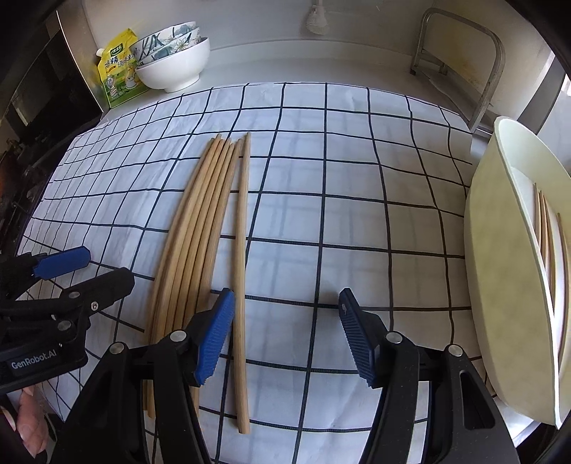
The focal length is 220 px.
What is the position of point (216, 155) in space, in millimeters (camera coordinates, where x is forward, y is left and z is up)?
(176, 62, 78)

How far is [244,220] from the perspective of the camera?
14.9 cm

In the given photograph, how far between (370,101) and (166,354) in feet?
0.861

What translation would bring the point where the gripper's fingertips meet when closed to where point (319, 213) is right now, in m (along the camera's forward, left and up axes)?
(0.020, -0.022, 0.057)

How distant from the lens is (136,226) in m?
0.155

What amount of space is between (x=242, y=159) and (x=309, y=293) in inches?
4.91

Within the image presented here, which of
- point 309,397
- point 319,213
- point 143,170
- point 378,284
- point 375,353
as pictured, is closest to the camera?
point 375,353

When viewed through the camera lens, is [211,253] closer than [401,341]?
No

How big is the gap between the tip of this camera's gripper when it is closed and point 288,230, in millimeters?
48

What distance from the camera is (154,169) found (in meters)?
0.182

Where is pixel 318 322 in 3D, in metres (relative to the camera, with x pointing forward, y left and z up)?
(0.119, -0.018, -0.045)

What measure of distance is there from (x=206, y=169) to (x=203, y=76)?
0.286 m

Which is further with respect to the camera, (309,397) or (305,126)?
(305,126)

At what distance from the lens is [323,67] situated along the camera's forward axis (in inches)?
10.80

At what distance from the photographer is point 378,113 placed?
187 mm

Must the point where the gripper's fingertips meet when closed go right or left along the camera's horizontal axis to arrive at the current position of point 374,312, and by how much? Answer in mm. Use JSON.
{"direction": "right", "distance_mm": 51}

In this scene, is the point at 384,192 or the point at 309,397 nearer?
the point at 309,397

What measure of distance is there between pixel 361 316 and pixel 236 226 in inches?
3.97

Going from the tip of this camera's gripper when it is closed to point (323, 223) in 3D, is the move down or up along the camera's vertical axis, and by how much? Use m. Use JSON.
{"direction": "up", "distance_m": 0.050}

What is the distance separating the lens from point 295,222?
0.485 ft

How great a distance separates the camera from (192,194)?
153 millimetres

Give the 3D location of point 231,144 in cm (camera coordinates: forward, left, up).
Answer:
(18.7, 5.2, 9.4)

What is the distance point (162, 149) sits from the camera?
19.6cm

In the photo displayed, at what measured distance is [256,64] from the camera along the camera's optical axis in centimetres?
29.3

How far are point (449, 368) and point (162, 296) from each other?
154mm

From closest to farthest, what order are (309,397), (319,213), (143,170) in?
(309,397)
(319,213)
(143,170)

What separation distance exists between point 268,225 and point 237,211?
0.026 m
